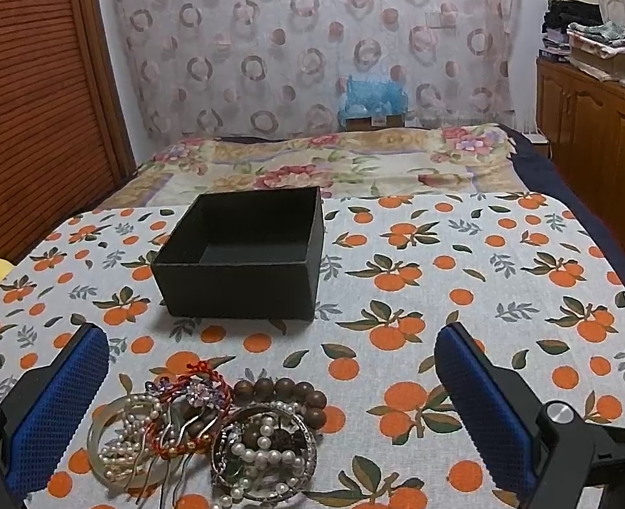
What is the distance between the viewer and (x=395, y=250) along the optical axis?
38.4 cm

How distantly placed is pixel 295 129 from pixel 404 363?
2.099 metres

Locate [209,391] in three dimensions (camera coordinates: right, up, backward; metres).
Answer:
(-0.063, -0.087, -0.235)

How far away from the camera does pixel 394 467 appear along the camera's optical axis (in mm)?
208

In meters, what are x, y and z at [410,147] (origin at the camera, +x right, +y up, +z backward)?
(0.357, 0.374, -1.367)

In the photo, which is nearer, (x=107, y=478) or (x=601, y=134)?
(x=107, y=478)

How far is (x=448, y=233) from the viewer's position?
1.303ft

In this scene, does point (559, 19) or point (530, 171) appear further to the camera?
point (559, 19)

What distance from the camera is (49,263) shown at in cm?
42.6

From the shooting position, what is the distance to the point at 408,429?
0.747 feet

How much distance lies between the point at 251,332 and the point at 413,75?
2.044 metres

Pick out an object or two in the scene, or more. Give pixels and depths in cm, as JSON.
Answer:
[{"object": "orange-print cloth", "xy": [470, 298], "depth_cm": 31.5}]

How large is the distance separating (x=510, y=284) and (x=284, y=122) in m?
2.056

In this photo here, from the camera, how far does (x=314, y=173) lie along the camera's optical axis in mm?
1297

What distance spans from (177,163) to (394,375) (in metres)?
1.336

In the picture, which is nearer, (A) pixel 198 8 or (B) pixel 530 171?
(B) pixel 530 171

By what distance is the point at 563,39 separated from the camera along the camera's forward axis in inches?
60.50

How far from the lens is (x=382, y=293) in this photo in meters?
0.336
